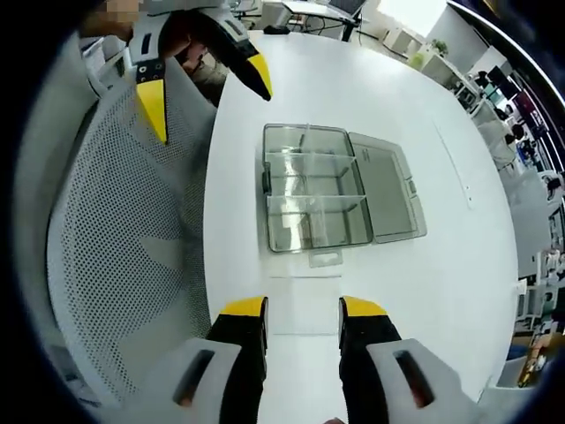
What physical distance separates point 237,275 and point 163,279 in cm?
9.7

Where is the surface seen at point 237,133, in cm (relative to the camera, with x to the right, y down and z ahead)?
(-9.3, -12.7, 26.2)

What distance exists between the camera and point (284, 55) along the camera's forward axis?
37.1cm

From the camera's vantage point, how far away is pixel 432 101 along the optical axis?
0.48 metres

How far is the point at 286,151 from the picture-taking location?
0.27m

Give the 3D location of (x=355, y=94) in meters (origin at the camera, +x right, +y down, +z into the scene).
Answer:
(0.137, -0.279, 0.353)

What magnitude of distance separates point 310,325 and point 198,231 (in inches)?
7.56

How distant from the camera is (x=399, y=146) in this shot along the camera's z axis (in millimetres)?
280

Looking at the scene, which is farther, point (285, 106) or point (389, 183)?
point (285, 106)

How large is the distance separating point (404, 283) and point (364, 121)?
0.31m

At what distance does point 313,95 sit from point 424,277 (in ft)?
1.31

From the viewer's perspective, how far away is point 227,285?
0.20 m

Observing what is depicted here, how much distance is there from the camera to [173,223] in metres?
0.21

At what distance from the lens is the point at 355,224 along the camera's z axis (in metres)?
0.23

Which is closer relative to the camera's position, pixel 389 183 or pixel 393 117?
pixel 389 183

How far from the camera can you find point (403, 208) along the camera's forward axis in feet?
0.84

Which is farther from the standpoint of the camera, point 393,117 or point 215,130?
point 393,117

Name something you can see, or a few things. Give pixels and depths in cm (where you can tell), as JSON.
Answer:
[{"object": "box", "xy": [318, 199], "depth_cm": 20.1}, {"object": "counter", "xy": [353, 106], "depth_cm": 33.5}, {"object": "mesh chair", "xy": [124, 238]}]
